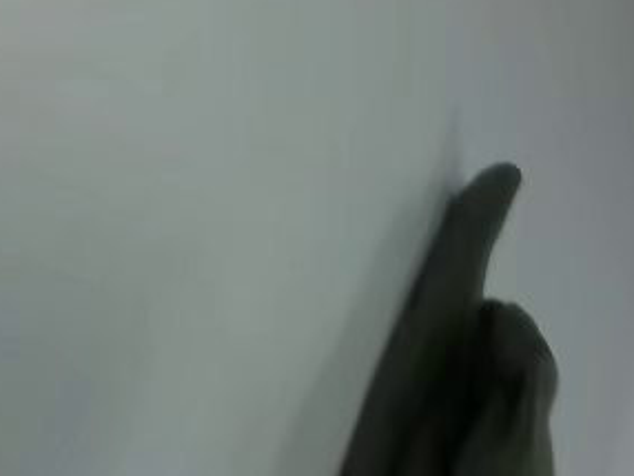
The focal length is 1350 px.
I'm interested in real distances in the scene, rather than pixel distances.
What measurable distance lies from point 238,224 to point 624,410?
574mm

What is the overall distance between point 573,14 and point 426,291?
0.283 m

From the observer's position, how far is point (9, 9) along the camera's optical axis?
0.484 feet

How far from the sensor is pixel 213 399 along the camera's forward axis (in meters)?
0.202

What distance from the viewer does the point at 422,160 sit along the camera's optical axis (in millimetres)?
331

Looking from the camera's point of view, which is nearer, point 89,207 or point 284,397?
point 89,207

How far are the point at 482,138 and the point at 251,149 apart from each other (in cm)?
18.8

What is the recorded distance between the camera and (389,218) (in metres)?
0.301

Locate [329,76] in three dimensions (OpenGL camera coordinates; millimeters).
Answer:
(2, 30, -261)

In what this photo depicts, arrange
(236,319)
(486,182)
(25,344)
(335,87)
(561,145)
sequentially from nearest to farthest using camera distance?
(25,344) < (236,319) < (335,87) < (486,182) < (561,145)

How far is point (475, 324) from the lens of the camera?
1.070 ft

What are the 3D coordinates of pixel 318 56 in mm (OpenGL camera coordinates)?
(0, 33, -253)

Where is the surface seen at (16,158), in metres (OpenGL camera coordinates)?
(-0.033, 0.009, -0.148)

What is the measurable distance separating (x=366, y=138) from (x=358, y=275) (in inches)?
1.16

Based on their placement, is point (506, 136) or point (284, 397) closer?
point (284, 397)

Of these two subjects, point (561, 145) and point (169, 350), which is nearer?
point (169, 350)

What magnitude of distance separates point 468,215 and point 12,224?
0.690 feet

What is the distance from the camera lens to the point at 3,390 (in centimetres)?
14.3

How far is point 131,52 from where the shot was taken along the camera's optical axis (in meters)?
0.177

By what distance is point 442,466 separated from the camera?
0.911ft

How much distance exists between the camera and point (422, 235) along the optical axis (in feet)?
1.083

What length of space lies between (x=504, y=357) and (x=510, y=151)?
0.148 metres

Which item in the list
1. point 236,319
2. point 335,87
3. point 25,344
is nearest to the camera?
point 25,344
